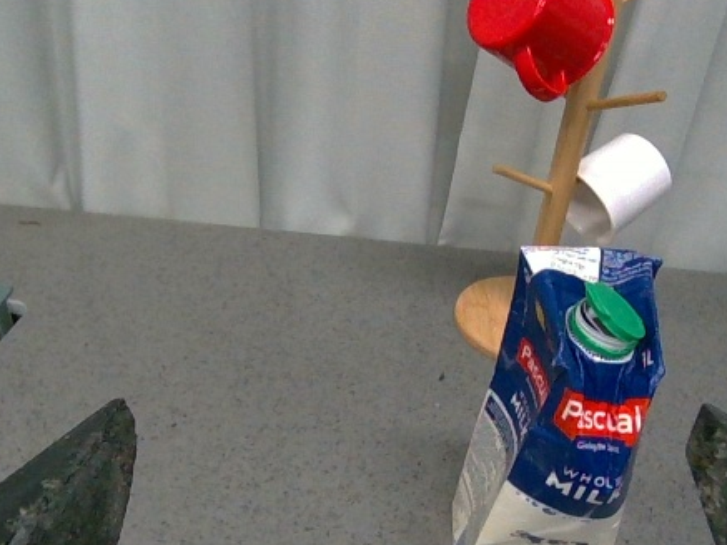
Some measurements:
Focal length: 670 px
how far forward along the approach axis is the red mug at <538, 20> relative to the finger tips approximately 0.348 meters
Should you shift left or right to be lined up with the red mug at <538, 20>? right
